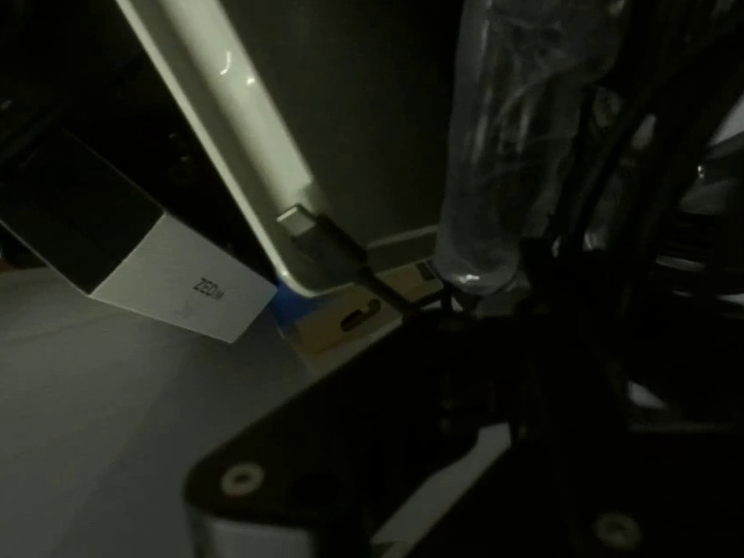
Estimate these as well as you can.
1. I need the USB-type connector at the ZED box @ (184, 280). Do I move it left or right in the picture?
left
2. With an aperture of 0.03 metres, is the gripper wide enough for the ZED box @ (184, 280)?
no
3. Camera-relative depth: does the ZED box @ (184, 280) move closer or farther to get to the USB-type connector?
closer
